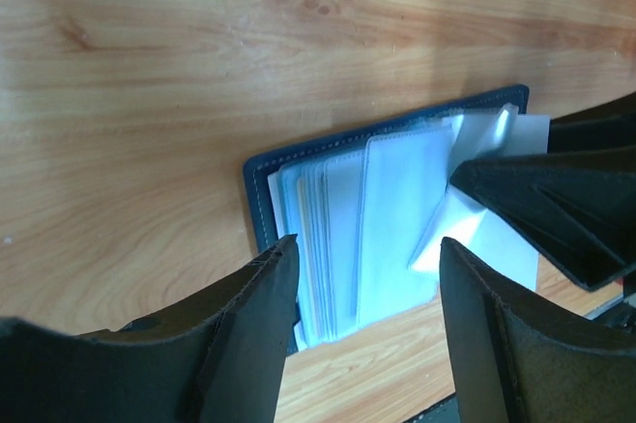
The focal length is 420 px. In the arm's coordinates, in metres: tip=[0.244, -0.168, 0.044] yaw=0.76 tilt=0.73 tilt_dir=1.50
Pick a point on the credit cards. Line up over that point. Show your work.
Credit cards: pixel (310, 235)
Where the gripper would land: (325, 209)
Offset right in the picture ≈ -0.007 m
Offset up in the picture ≈ -0.010 m
Picture right, in the arm's axes = (cos(yaw), sin(yaw)) = (cos(0.76), sin(0.76)) = (0.725, 0.689)
Picture up, in the arm's axes = (-sin(yaw), cos(yaw)) = (-0.689, 0.725)
Move = offset right × picture right + offset up × picture up = -0.007 × (0.725, 0.689) + (-0.010) × (-0.689, 0.725) = (0.002, -0.012) m
Target = tip + move = (0.244, -0.168) + (0.002, -0.012) = (0.246, -0.180) m
Distance to move = √(0.002² + (-0.012)²) = 0.012 m
Lined up to begin with (within 0.02 m)? 0.012 < 0.02, so yes
